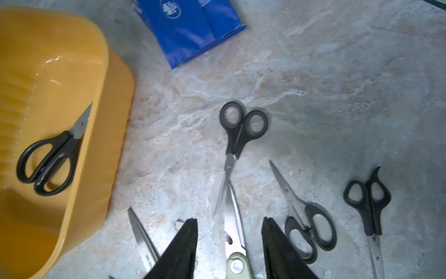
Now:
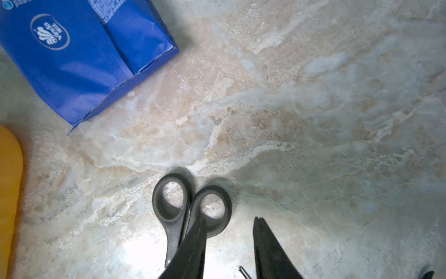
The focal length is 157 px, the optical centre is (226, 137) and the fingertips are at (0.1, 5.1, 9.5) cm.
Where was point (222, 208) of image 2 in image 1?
[261, 126]
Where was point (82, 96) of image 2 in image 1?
[182, 48]
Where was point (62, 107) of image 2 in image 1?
[169, 53]
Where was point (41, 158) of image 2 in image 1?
[144, 87]
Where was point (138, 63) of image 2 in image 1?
[219, 32]
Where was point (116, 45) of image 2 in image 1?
[208, 20]
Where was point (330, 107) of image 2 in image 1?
[329, 73]
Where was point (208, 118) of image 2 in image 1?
[255, 72]
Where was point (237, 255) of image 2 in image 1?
[268, 153]
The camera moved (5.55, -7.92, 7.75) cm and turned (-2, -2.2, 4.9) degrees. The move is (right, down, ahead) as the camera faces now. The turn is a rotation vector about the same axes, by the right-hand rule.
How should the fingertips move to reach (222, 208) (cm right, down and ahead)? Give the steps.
In image 1: (261, 126)
Lens distortion: small
Without the rotation = (261, 126) rotated by (2, 2.2, -4.9) degrees = (266, 117)
Shift in y = 117 - 208 = -91 px
Pixels from centre = 117 - 137 = -20 px
Depth = (focal length * move down - pixels from centre * move ahead) / shift = (157 * (-7.92) - (-20) * 7.75) / (-91) = (-1243.44 - (-155)) / (-91) = -1088.44 / (-91) = 12.0 cm
Right of the camera ≈ -0.3 cm
Down from the camera ≈ 5.0 cm
From the fingertips = (right, down, depth) - fingertips = (-0.3, 5.0, 12.0) - (0.1, 5.1, 9.5) = (-0.4, -0.1, 2.5) cm
Is that point where the fingertips would close? no
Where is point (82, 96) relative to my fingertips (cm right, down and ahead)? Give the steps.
In image 1: (182, 48)
Lens distortion: small
Without the rotation = (182, 48) rotated by (2, 2.2, -4.9) degrees = (180, 46)
Shift in x = 180 - 82 = 98 px
Pixels from centre = 180 - 226 = -46 px
Depth = (focal length * move right - pixels from centre * move ahead) / shift = (157 * 5.55 - (-46) * 7.75) / 98 = (871.35 - (-356.5)) / 98 = 1227.85 / 98 = 12.5 cm
Right of the camera ≈ -11.5 cm
Down from the camera ≈ -3.1 cm
From the fingertips = (right, down, depth) - fingertips = (-11.5, -3.1, 12.5) - (0.1, 5.1, 9.5) = (-11.6, -8.2, 3.0) cm
Is that point where the fingertips would close? no
